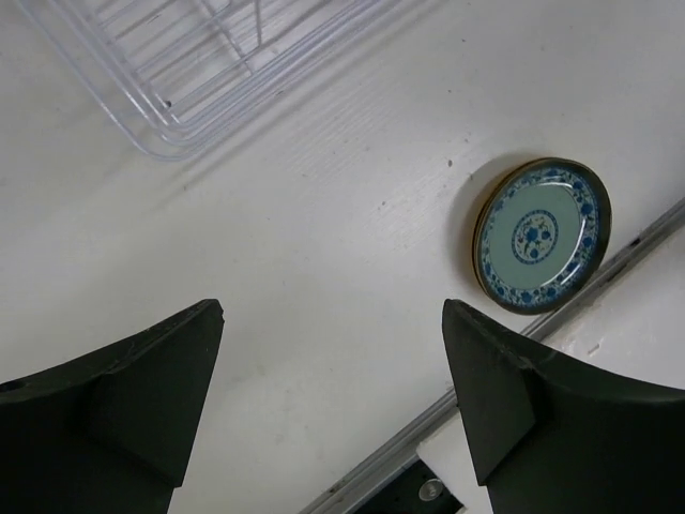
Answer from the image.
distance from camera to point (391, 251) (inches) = 15
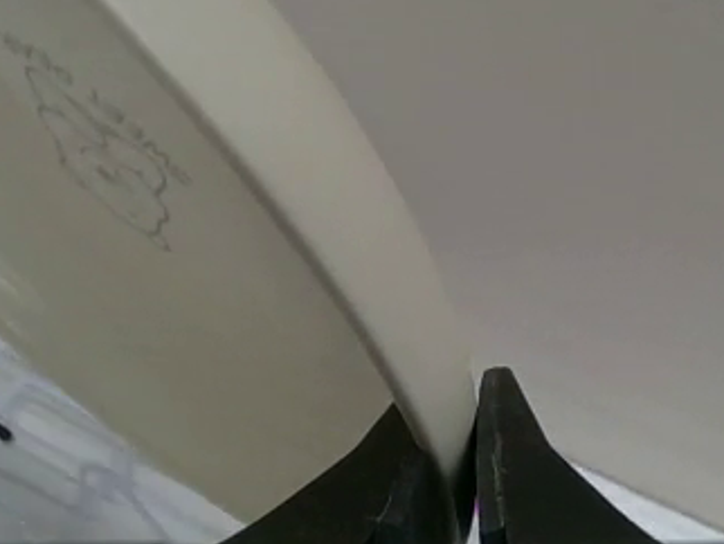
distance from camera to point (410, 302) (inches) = 4
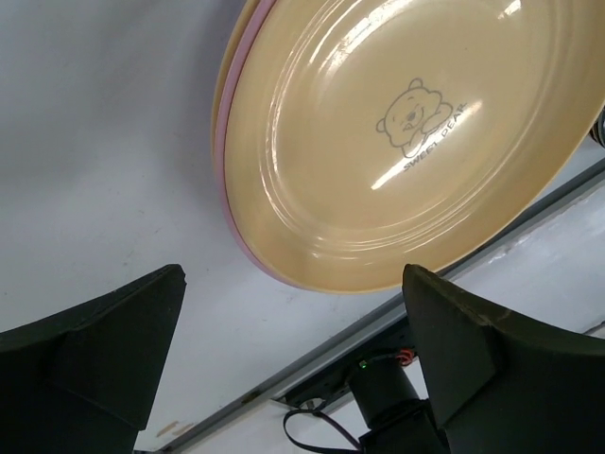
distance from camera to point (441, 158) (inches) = 9
